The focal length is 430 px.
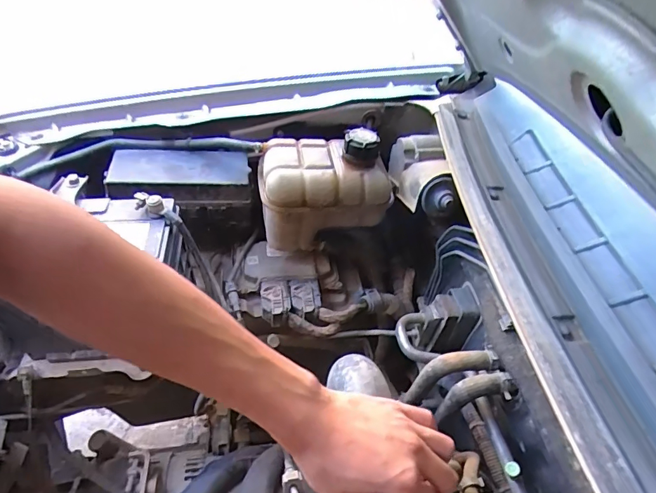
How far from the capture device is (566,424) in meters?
0.324

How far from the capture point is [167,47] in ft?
1.744

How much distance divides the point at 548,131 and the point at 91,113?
670 millimetres

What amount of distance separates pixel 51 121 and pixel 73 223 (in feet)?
1.665

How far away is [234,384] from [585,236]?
0.386m

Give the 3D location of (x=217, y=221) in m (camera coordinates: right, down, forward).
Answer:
(-0.177, -0.040, 0.694)

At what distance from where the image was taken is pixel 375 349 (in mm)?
785

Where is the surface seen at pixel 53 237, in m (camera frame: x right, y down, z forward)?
(-0.165, -0.005, 0.260)

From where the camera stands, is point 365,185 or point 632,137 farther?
point 365,185

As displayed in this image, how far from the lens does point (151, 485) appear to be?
0.639 m

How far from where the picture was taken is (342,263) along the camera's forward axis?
2.497ft

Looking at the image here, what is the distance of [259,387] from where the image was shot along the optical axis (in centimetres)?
32.7

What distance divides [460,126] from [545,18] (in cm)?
25.6

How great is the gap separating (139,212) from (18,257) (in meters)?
0.315

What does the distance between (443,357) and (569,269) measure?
19.4 cm

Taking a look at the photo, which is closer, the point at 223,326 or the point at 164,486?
the point at 223,326

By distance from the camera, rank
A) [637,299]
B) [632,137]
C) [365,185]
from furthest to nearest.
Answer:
[365,185]
[637,299]
[632,137]

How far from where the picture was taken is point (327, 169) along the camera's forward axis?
632 mm

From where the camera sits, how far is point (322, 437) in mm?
340

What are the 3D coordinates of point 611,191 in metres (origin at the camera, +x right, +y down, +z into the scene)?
(0.317, -0.061, 0.484)

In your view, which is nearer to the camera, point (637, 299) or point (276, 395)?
point (276, 395)

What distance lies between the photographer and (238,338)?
32.9 cm

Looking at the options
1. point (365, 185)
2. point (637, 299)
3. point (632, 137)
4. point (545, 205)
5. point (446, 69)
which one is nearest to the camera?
point (632, 137)
